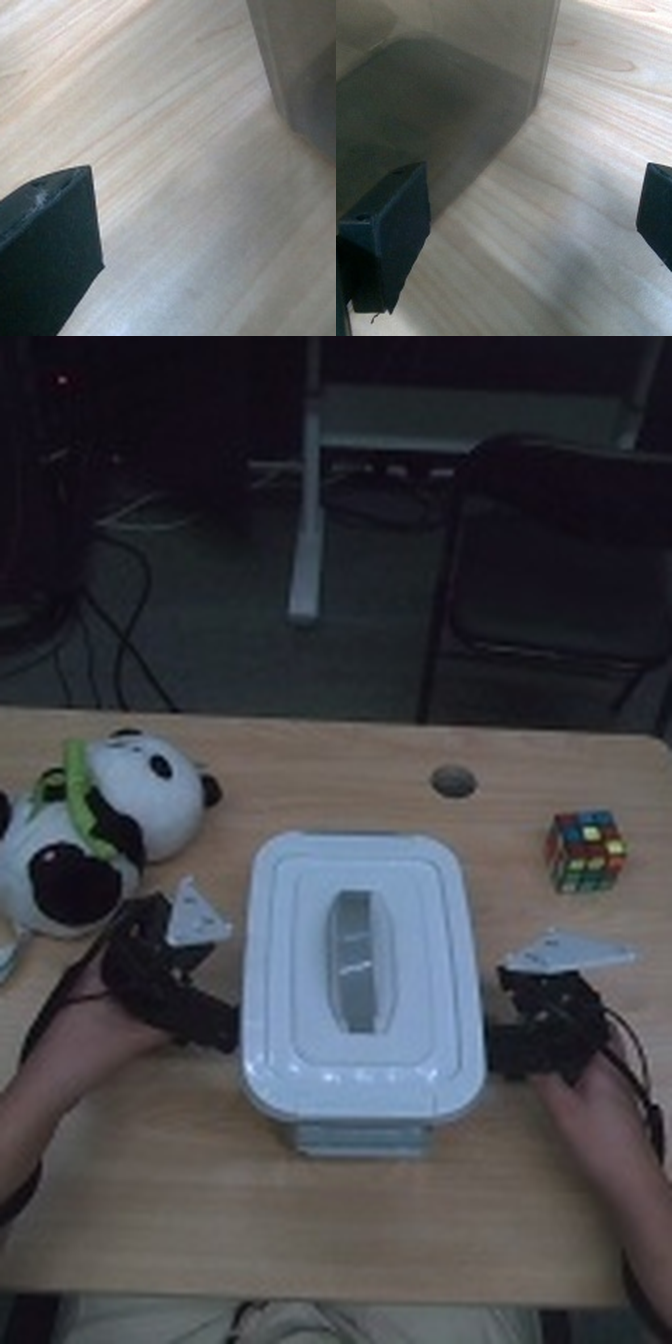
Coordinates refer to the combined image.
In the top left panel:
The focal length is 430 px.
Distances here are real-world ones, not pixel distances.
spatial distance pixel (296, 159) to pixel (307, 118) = 1.8 centimetres
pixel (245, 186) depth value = 16.4 centimetres
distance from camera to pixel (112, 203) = 17.9 centimetres
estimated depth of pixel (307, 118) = 16.6 centimetres
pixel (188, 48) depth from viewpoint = 20.7 centimetres
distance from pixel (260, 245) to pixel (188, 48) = 10.5 centimetres
